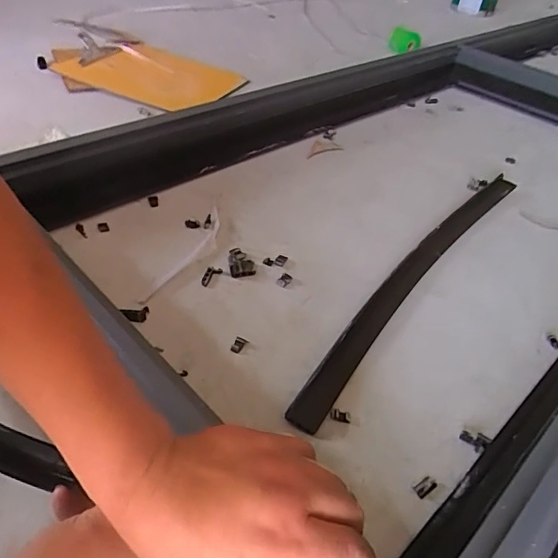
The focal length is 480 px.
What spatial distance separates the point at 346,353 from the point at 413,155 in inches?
19.43

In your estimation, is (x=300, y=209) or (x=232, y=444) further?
(x=300, y=209)

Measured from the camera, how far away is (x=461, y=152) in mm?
829

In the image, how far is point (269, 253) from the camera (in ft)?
1.864

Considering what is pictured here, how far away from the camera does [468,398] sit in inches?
17.30

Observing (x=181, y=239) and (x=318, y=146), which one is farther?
(x=318, y=146)

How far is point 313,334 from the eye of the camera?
473 mm

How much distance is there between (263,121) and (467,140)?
382 mm

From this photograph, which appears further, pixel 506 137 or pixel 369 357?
pixel 506 137

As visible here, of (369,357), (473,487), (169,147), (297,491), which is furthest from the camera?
(169,147)

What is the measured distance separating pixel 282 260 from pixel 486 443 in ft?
0.926

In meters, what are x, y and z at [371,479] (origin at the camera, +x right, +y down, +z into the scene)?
(0.072, 0.157, 0.375)

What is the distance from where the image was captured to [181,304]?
496 mm

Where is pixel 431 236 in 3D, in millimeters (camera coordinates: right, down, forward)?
(192, -54, 604)

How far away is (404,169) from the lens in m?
0.775

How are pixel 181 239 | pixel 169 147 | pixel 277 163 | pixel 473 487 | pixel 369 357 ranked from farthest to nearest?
pixel 277 163 → pixel 169 147 → pixel 181 239 → pixel 369 357 → pixel 473 487

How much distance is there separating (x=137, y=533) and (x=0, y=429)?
0.137 m

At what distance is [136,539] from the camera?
23.5 cm

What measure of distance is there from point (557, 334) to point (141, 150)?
539 mm

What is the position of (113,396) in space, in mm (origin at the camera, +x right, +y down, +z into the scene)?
(-84, 60, 245)

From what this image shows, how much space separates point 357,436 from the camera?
0.403 meters

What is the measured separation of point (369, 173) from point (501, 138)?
1.055ft

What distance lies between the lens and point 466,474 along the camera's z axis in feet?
1.252
